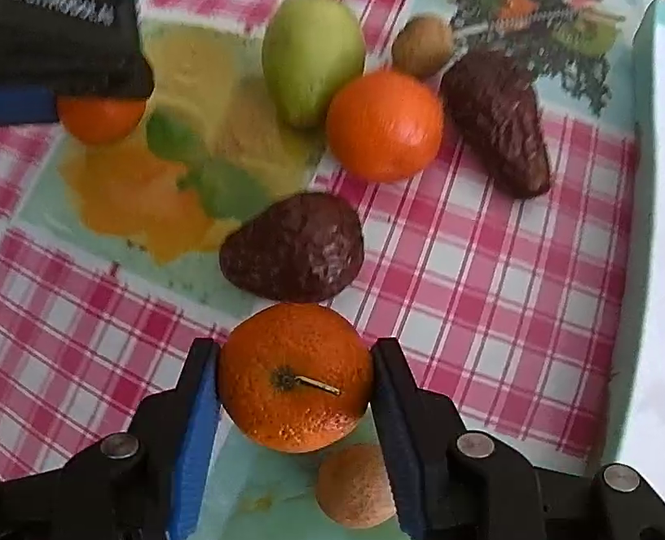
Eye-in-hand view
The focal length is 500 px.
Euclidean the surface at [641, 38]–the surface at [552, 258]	106 millimetres.
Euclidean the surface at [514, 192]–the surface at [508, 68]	42 millimetres.
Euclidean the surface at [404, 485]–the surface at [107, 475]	50 millimetres.
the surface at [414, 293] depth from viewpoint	162 millimetres.
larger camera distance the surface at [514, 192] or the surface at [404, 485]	The surface at [514, 192].
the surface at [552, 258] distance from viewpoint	161 millimetres.
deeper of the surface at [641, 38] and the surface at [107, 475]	The surface at [641, 38].
